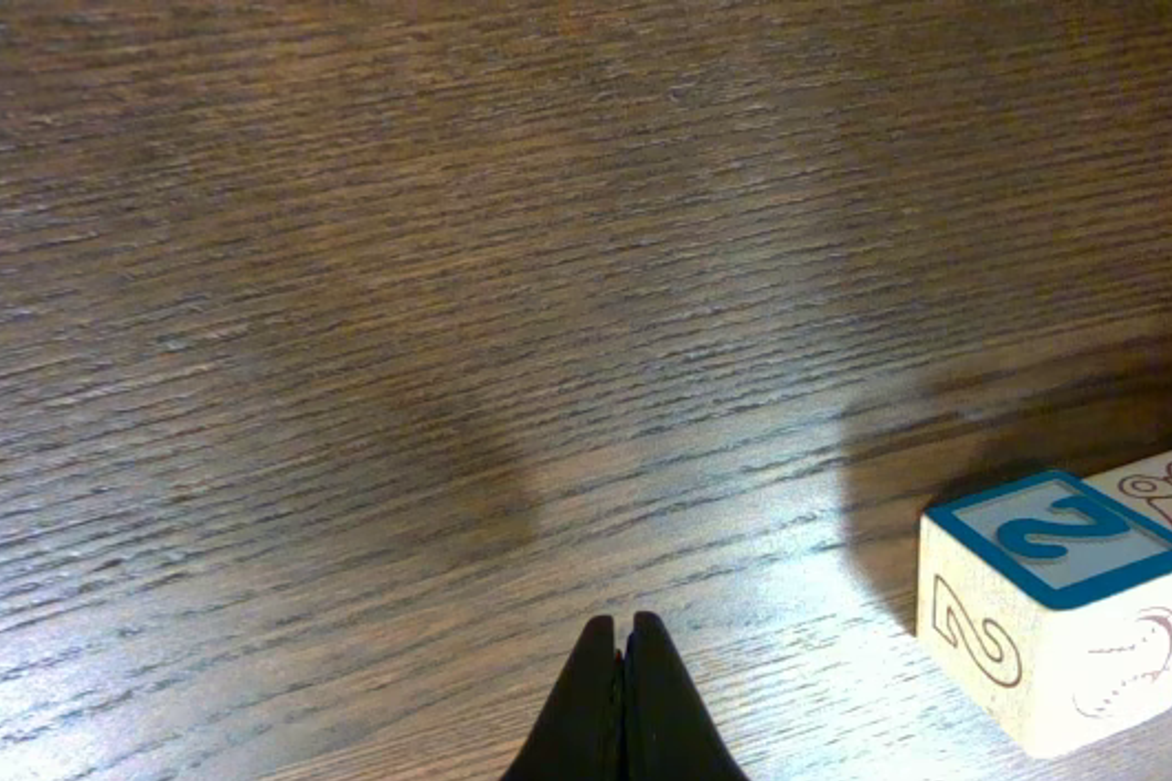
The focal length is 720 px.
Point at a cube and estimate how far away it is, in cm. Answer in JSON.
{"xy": [1058, 576], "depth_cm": 10.8}
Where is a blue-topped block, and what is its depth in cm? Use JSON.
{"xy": [1049, 530], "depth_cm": 11.8}
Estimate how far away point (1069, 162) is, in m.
0.111
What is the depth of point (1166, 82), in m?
0.111
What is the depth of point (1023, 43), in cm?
10.2
